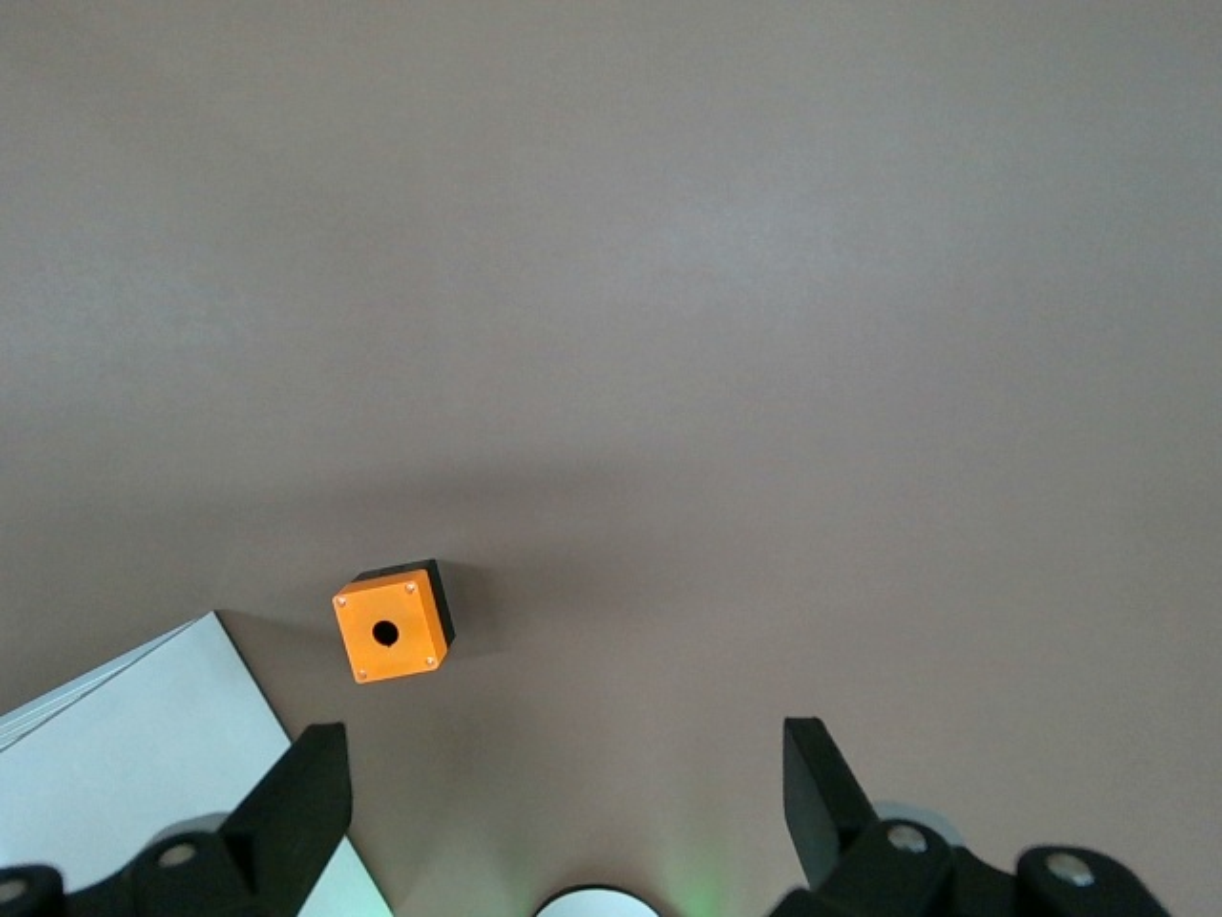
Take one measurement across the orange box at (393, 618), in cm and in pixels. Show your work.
True size ≈ 9.1 cm
Endpoints: (381, 570), (408, 675)
Apparent size = √((408 - 381)² + (675 - 570)²) = 108 px
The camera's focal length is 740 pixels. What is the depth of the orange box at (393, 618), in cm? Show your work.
Depth = focal length × true size / apparent size = 740 × 9.1 / 108 = 62.4 cm
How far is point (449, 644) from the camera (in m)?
0.66
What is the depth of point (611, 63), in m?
0.58
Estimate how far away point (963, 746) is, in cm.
67.8
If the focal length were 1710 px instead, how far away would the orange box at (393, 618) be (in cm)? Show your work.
Depth = focal length × true size / apparent size = 1710 × 9.1 / 108 = 144.1 cm
